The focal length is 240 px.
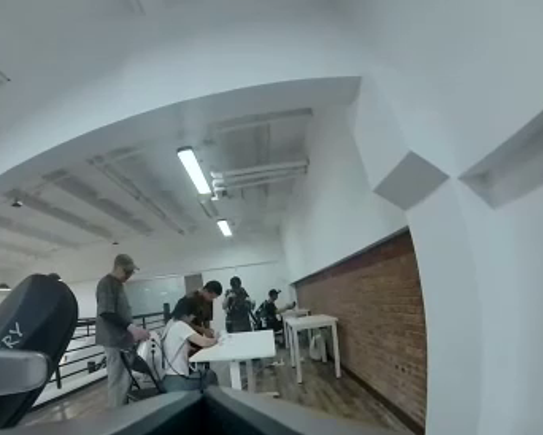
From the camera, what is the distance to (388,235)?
1531mm

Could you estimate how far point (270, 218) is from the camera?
499.1cm

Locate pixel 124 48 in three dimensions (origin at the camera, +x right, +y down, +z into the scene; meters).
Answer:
(-0.838, -1.119, 1.213)

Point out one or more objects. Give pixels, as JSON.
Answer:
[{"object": "case", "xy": [18, 323]}]

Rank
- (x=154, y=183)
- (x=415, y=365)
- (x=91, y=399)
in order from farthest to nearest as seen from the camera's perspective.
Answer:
(x=154, y=183) > (x=91, y=399) > (x=415, y=365)

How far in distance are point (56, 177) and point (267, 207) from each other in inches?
136.61

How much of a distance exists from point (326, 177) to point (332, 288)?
50.61 inches

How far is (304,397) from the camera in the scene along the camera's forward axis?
187.3 centimetres

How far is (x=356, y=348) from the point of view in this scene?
2.15 m

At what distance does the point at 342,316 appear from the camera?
2547 millimetres

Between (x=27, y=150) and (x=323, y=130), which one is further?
(x=323, y=130)

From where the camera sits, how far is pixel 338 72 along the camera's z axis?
1.16 metres

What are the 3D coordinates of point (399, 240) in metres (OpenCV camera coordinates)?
(0.867, 0.131, 1.601)

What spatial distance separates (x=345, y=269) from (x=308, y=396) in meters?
1.31

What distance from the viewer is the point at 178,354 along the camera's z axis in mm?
1589

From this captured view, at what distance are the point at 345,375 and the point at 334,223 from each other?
5.299 ft

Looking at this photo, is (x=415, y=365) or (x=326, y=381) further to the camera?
(x=326, y=381)

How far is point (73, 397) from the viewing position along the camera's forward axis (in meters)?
1.64
